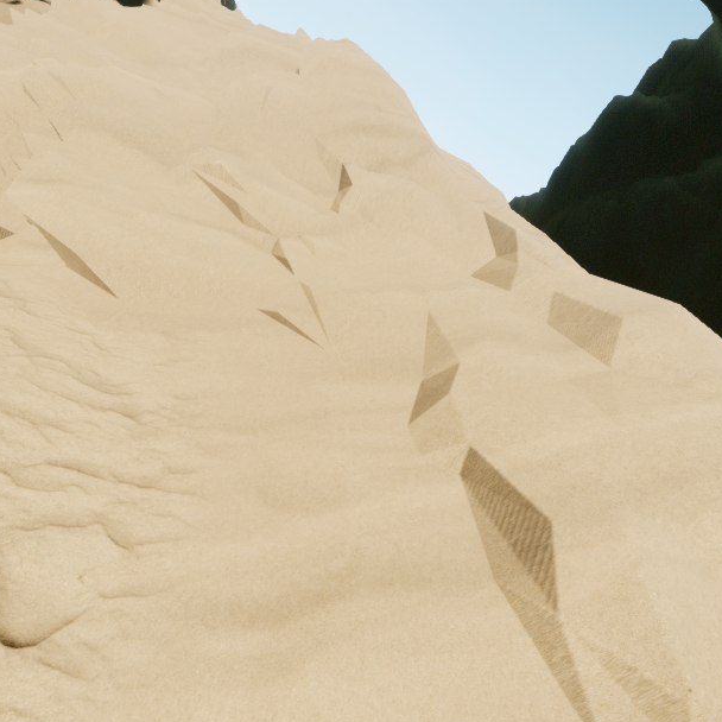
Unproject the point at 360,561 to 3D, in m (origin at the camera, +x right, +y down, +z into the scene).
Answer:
(-0.01, 1.09, 2.09)

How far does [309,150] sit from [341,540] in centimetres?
491

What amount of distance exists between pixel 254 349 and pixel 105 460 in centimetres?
143

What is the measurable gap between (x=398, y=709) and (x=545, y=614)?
76 cm

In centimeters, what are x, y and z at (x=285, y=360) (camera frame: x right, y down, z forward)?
(-68, -1, 342)

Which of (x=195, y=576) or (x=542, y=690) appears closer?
(x=542, y=690)

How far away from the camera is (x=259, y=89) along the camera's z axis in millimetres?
5014

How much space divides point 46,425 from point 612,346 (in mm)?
4105

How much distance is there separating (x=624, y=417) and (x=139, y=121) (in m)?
5.61

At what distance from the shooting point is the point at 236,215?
4.33 meters

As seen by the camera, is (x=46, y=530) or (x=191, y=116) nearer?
(x=46, y=530)

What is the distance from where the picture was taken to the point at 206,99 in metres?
5.28

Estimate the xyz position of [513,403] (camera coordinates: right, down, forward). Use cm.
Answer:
(106, 29, 268)

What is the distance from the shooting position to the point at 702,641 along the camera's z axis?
1.53m

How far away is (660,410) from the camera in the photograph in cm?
246

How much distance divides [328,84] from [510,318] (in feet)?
14.3

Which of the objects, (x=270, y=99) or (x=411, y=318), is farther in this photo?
(x=270, y=99)

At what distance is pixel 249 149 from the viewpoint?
15.3 ft

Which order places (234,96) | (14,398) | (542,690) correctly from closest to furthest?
(542,690)
(14,398)
(234,96)

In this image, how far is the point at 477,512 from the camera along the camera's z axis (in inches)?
91.9

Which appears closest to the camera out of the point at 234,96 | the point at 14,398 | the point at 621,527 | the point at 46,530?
the point at 621,527

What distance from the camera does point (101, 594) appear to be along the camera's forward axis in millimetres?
1917

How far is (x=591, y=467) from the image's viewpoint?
7.01 feet
